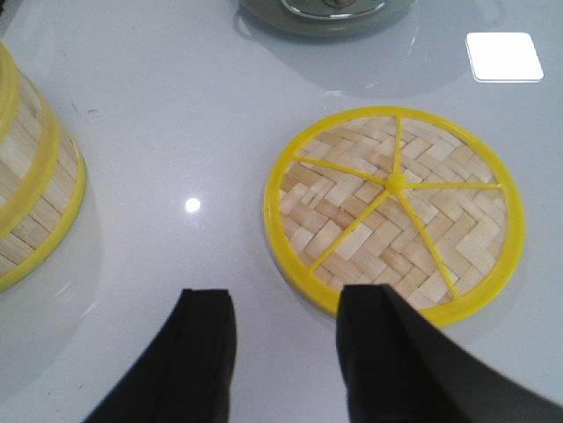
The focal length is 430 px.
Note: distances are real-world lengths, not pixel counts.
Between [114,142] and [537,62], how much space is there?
467 mm

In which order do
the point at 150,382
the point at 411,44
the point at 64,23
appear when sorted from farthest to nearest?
the point at 64,23
the point at 411,44
the point at 150,382

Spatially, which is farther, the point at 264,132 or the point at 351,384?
the point at 264,132

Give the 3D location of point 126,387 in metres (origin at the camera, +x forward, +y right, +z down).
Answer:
(0.077, -0.027, 0.033)

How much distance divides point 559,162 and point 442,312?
0.209 metres

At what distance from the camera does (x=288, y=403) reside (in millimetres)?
319

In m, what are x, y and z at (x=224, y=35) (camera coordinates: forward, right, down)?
(0.524, -0.065, -0.199)

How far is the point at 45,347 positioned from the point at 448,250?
0.327 m

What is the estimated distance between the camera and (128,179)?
42.4 centimetres

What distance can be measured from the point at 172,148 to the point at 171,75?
4.09 inches

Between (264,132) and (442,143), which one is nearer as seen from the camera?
(442,143)

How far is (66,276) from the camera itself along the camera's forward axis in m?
0.376

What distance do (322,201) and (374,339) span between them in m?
0.279

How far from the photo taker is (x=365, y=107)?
43.6 cm

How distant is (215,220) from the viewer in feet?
1.308

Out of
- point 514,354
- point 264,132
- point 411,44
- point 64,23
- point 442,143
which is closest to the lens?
point 514,354

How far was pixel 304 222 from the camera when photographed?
0.365 meters

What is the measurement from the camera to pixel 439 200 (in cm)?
36.0

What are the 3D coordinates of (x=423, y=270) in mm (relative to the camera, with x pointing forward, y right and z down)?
(336, 112, 54)

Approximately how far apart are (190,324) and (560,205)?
0.406 metres

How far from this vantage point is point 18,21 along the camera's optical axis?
552 millimetres

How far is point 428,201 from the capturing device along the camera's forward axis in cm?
35.8

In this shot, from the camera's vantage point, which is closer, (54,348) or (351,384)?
(351,384)
